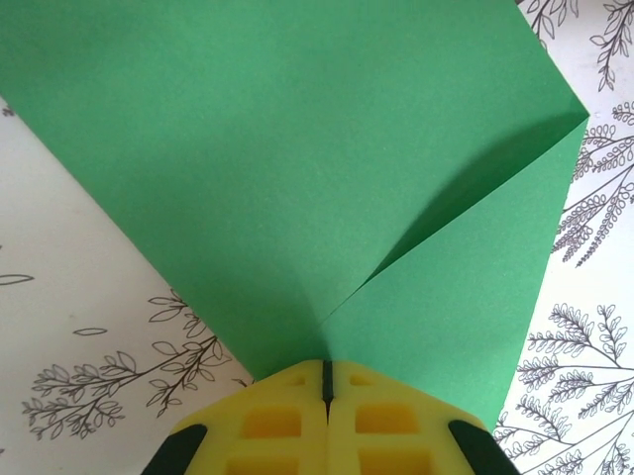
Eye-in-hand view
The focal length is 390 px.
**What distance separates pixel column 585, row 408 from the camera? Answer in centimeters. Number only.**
12.6

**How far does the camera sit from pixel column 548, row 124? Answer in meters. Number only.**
0.096

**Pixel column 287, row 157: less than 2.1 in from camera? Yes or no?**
No.

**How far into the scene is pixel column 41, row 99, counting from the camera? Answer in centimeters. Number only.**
6.7

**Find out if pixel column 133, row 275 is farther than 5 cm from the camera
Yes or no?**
Yes.

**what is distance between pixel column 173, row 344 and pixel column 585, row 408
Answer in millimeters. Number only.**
131

